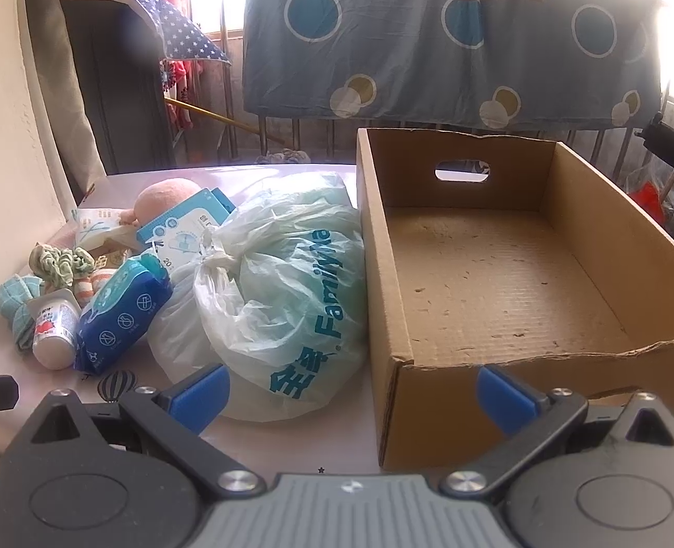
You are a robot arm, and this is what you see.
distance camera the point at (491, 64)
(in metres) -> 1.228 m
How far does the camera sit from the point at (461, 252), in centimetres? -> 45.4 cm
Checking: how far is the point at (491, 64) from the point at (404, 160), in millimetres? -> 1084 mm
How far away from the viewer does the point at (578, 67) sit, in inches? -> 45.1 in
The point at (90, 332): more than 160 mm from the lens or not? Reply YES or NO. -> YES
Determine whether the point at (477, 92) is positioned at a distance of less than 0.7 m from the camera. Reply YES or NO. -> NO
